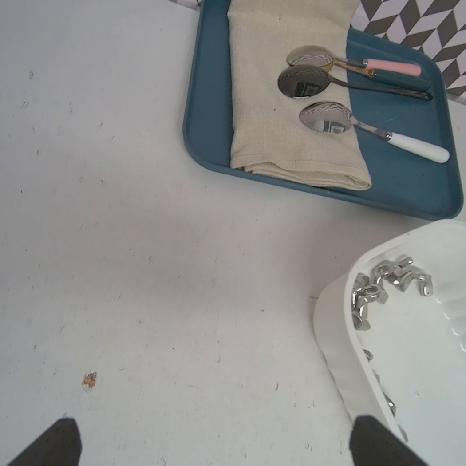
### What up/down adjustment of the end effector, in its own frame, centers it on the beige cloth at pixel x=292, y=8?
up 16 cm

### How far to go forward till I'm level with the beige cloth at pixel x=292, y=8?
roughly 35 cm

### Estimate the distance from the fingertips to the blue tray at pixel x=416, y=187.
roughly 37 cm

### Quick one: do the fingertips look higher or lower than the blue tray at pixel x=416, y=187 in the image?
lower

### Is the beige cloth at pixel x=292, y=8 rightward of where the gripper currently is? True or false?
true

